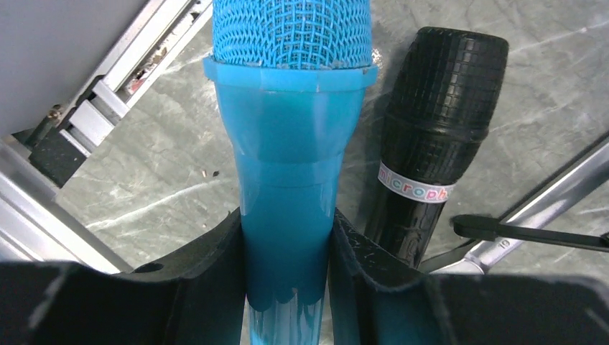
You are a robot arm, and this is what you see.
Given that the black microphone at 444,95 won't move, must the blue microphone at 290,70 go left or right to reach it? right
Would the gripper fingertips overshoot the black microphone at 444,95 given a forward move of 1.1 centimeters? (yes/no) no
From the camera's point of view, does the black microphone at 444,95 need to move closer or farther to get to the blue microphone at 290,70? closer
